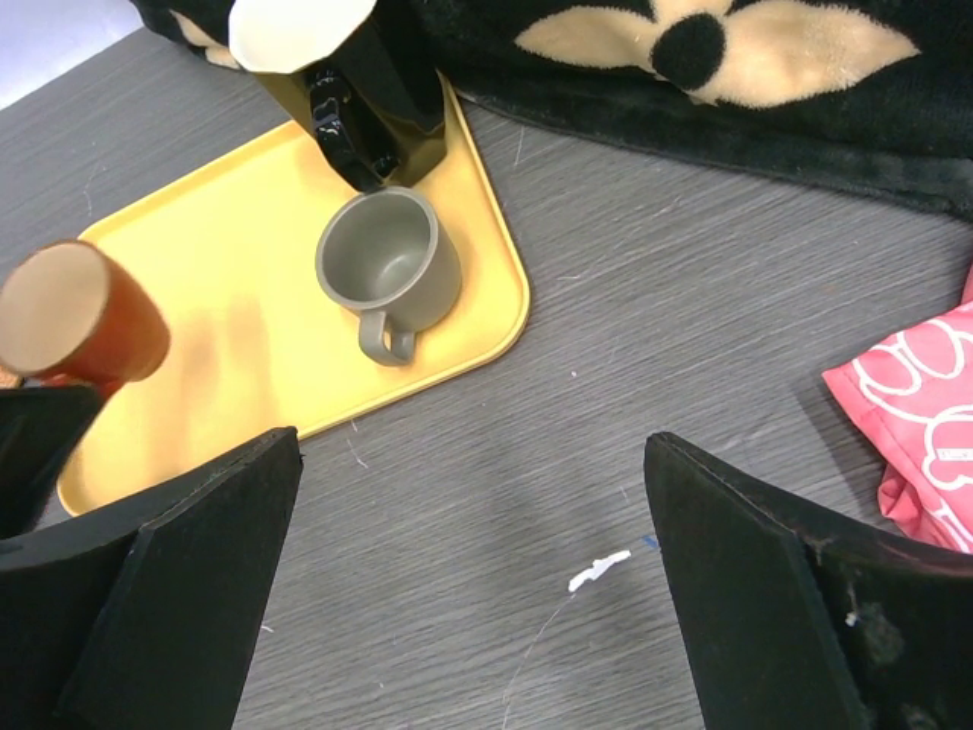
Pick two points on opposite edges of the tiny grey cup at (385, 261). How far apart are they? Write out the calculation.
Real size ≈ 7.4 cm
Endpoints: (348, 203), (428, 327)
Size in the image = √((428 − 348)² + (327 − 203)²) = 148 px
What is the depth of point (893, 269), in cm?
26.4
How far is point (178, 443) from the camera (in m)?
0.352
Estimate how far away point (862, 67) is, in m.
0.234
